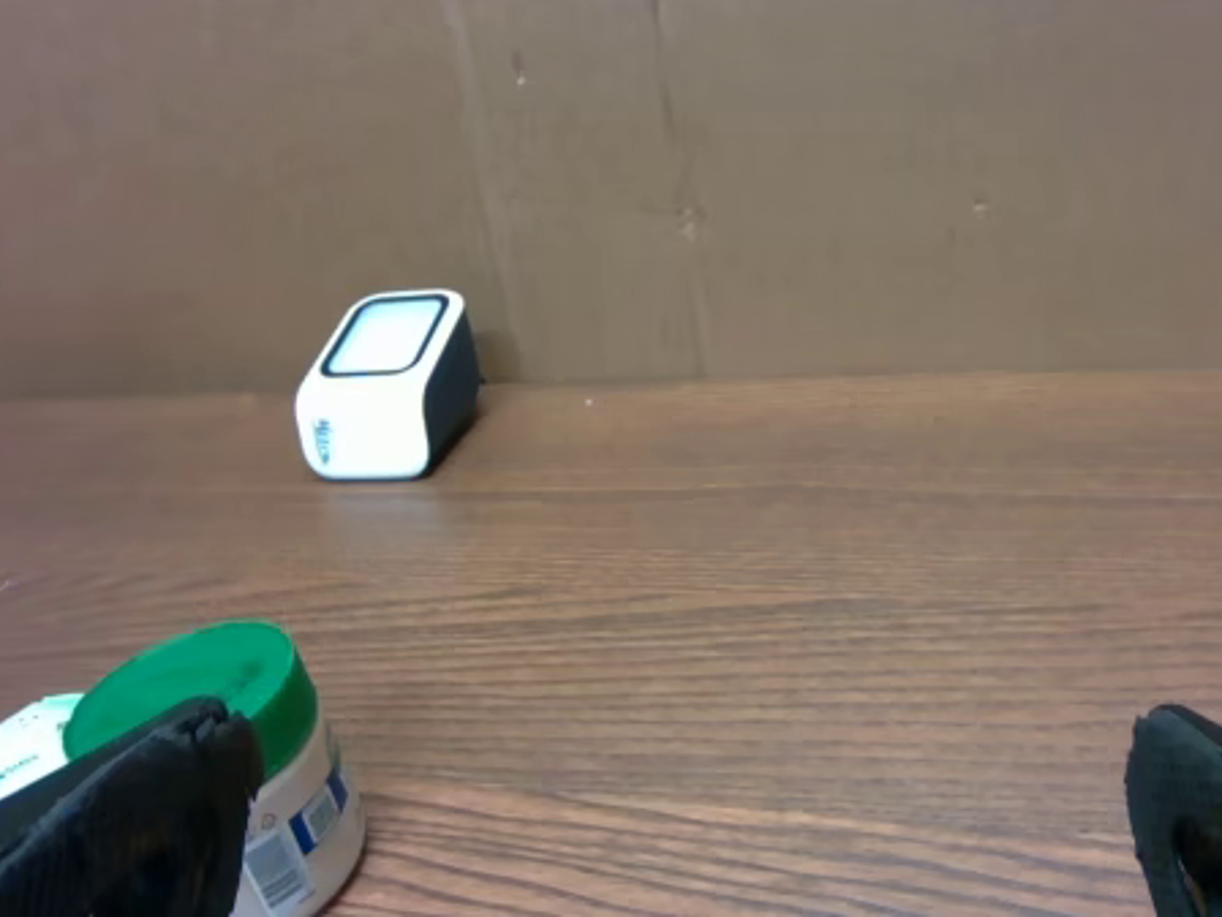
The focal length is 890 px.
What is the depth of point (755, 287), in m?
0.620
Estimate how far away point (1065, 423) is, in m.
0.533
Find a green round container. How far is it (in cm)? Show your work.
Pixel: (235, 659)
Edges: (99, 683), (316, 707)
Apparent span = sqrt((316 - 99)^2 + (707 - 683)^2) = 218 px
Actual span ≈ 6.9 cm
Depth = focal length * actual span / apparent span = 890 * 6.9 / 218 = 28.2 cm
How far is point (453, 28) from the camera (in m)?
0.585
